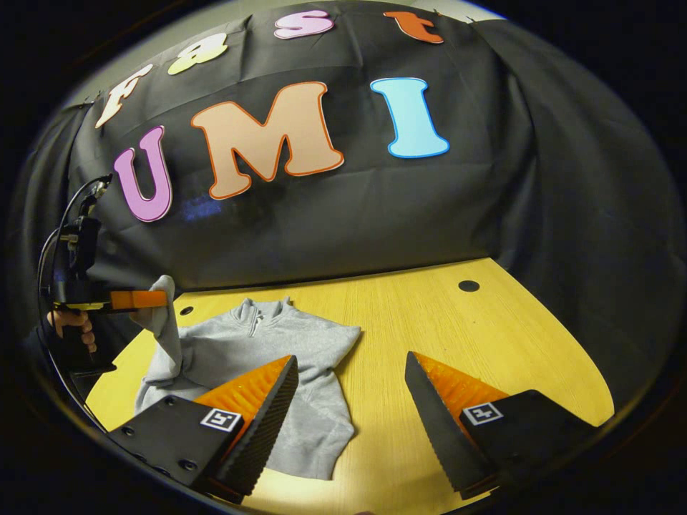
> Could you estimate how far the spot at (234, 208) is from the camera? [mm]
576
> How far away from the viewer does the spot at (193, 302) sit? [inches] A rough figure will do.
26
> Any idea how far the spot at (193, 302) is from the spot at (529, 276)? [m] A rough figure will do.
1.19
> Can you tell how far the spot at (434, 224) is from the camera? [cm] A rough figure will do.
58
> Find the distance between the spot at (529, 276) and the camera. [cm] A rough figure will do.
61
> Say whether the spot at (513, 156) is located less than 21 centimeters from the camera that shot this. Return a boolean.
false
